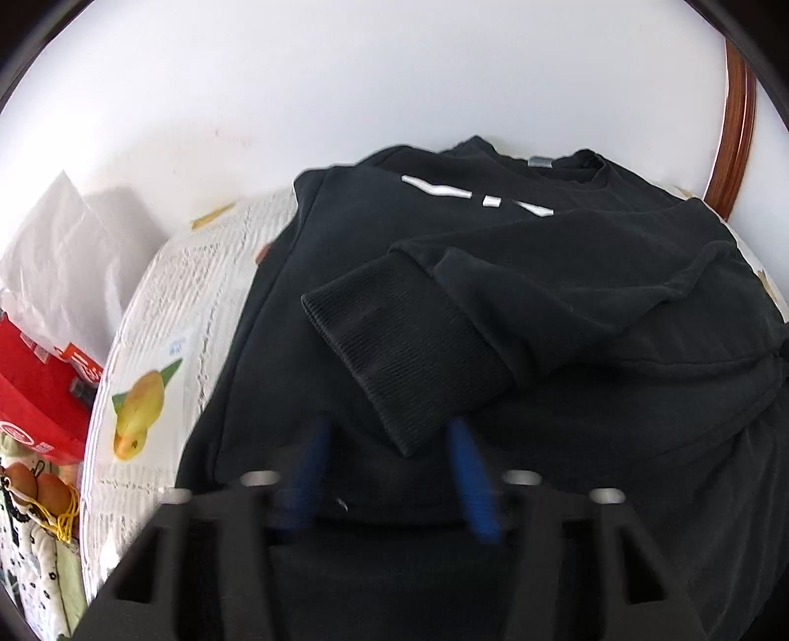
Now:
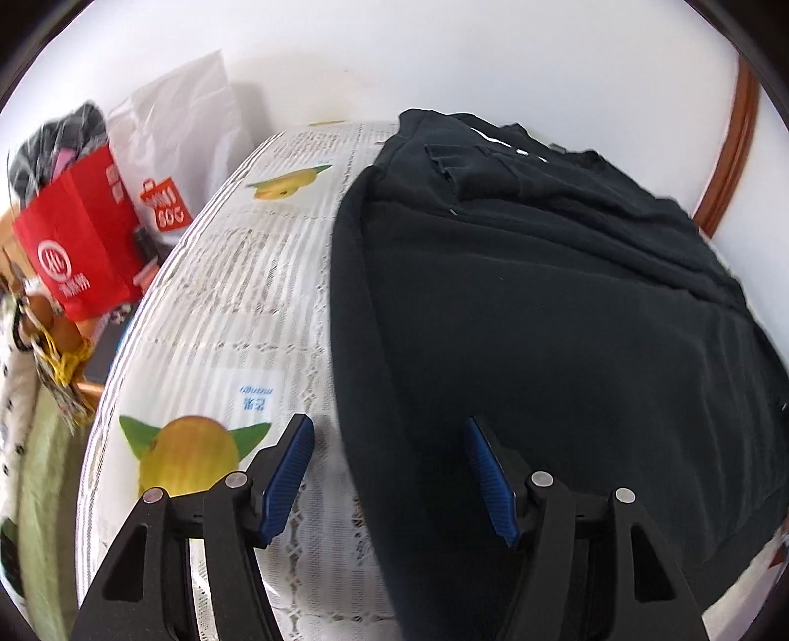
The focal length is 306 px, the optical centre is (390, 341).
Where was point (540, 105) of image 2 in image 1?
[502, 99]
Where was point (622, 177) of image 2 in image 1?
[632, 181]
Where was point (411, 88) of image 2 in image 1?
[308, 126]
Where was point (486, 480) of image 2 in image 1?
on the gripper
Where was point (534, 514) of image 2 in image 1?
on the gripper
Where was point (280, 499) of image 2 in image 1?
on the gripper
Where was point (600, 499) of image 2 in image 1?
on the gripper
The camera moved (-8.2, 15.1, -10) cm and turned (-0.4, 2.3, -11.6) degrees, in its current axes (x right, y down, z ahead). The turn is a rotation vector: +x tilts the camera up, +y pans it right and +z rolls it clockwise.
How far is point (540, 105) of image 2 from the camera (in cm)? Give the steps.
Match in image 1: (502, 99)
Lens distortion: too large to triangulate
Estimated depth ≈ 35.2 cm
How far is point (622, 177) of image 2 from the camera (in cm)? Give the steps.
Match in image 1: (632, 181)
Lens distortion: too large to triangulate
Estimated depth ≈ 35.8 cm
